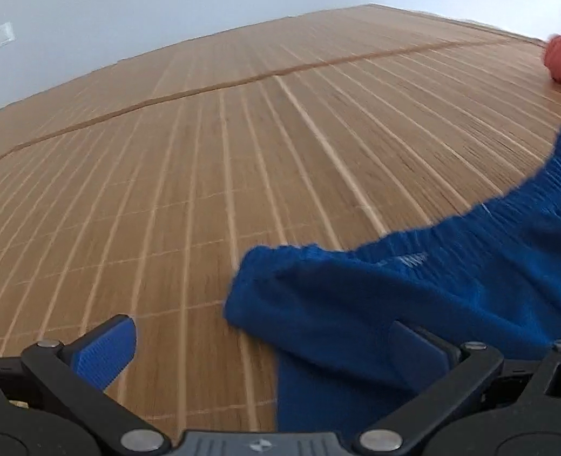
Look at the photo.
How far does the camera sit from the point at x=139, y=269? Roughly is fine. The camera is 25 cm from the point at x=139, y=269.
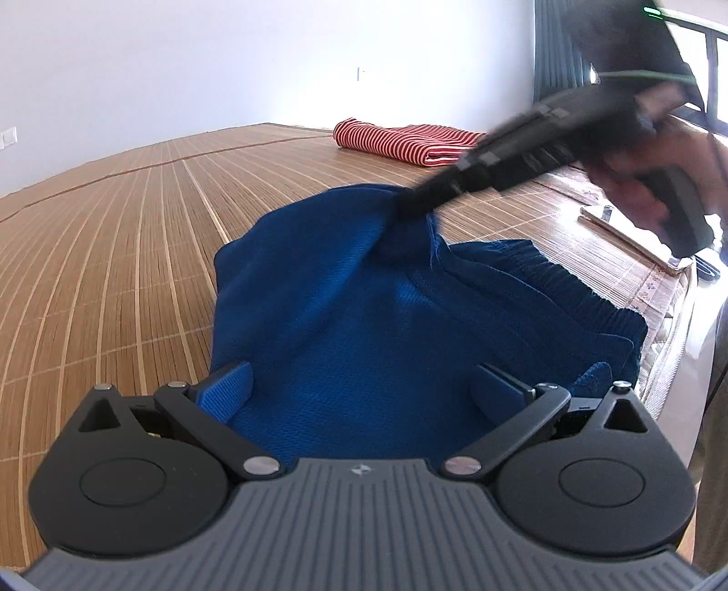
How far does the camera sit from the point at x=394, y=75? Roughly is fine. The camera is 189 cm from the point at x=394, y=75.
